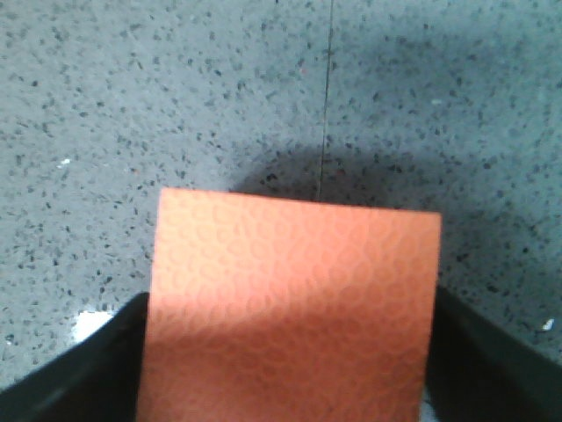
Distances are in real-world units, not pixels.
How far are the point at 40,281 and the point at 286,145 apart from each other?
102 mm

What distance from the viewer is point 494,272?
5.86 inches

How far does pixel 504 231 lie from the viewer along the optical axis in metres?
0.15

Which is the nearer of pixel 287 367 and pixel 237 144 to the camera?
pixel 287 367

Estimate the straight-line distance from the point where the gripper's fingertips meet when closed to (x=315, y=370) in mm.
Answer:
28

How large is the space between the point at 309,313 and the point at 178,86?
0.10 meters

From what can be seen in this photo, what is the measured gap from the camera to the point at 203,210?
0.304ft

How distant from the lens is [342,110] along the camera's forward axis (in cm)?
15.5

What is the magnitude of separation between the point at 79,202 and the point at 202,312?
9.1cm

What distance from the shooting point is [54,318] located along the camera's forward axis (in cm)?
15.7

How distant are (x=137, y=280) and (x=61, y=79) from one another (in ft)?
0.26

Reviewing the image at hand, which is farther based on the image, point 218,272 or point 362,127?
point 362,127

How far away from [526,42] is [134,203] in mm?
150

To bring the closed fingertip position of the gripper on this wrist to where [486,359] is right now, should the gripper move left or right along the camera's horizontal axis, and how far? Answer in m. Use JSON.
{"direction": "right", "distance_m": 0.034}

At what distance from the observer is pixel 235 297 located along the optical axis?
0.299 feet

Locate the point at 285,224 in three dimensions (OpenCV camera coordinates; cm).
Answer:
(0.2, 0.5, 9.2)

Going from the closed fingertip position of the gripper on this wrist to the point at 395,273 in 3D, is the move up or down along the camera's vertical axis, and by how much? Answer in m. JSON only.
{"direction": "up", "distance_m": 0.017}

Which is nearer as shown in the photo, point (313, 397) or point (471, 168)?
point (313, 397)

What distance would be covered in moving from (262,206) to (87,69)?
10.9 centimetres

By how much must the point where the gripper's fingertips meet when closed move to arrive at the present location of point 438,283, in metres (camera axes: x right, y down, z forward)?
(0.052, -0.003, 0.034)

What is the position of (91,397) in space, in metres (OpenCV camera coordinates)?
(-0.031, 0.033, 0.073)

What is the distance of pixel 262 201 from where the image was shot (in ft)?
0.30

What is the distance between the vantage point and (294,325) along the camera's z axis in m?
0.09

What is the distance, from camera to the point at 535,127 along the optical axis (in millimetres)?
151

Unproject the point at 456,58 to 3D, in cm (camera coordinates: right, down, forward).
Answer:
(6.3, -5.0, 15.4)
